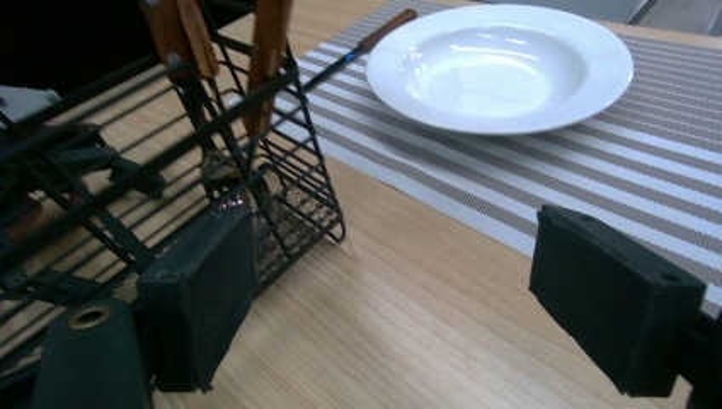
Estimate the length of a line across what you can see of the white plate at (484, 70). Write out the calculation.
True size ~ 20.6 cm
Edges: (366, 69), (632, 69)
Size in the image = 632 - 366 = 266 px
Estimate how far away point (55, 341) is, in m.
0.05
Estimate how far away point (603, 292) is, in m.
0.07
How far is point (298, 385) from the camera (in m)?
0.19
